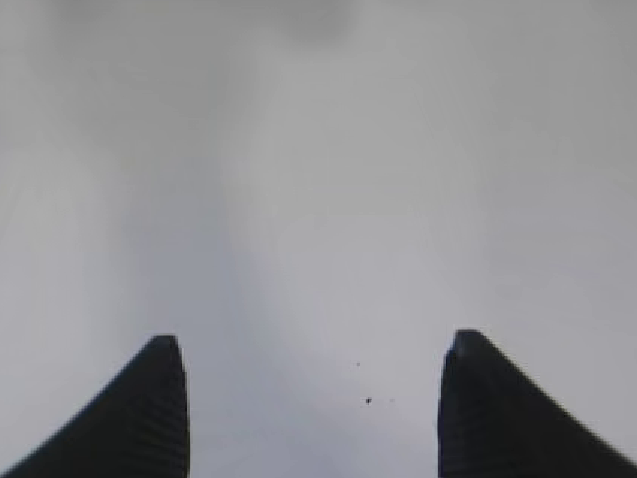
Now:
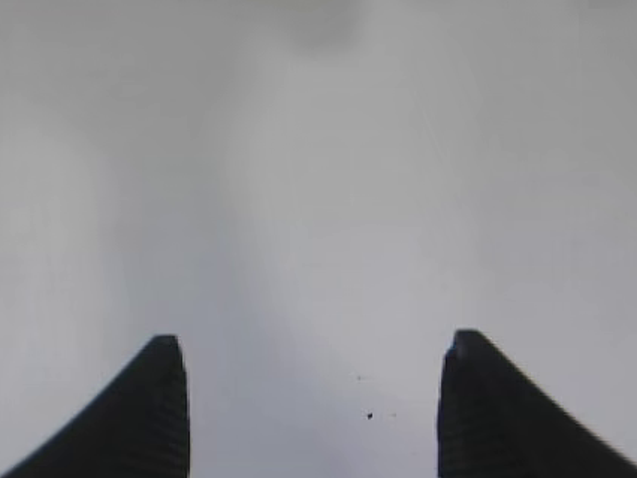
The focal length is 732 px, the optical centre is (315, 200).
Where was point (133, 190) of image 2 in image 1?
[146, 185]
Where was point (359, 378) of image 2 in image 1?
[359, 366]
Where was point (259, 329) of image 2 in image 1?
[264, 318]
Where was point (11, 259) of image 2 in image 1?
[29, 250]
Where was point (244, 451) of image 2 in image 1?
[248, 437]
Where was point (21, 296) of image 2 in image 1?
[38, 286]
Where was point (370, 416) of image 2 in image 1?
[368, 401]
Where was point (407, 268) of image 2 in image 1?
[404, 260]
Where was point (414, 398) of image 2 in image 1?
[411, 385]
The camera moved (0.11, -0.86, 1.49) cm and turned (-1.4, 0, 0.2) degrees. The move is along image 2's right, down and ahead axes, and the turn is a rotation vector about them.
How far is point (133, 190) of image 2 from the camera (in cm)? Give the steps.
In image 1: (146, 185)
Lens distortion: small
With the camera's turn undone = (146, 185) rotated by (1.4, 0, -0.2) degrees = (146, 168)
Parallax in y = 168 − 190 = -22 px
Pixels from centre = 168 − 200 = -32 px
Depth = (focal length × move down − pixels from centre × move ahead) ÷ parallax = (732 × (-0.86) − (-32) × 1.49) ÷ (-22) = (-629.52 − (-47.68)) ÷ (-22) = -581.84 ÷ (-22) = 26.4 cm
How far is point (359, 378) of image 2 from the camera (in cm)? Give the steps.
In image 1: (359, 366)
Lens distortion: small
With the camera's turn undone = (359, 366) rotated by (1.4, 0, -0.2) degrees = (359, 347)
Parallax in y = 347 − 378 = -31 px
Pixels from centre = 347 − 200 = 147 px
Depth = (focal length × move down − pixels from centre × move ahead) ÷ parallax = (732 × (-0.86) − 147 × 1.49) ÷ (-31) = (-629.52 − 219.03) ÷ (-31) = -848.55 ÷ (-31) = 27.4 cm
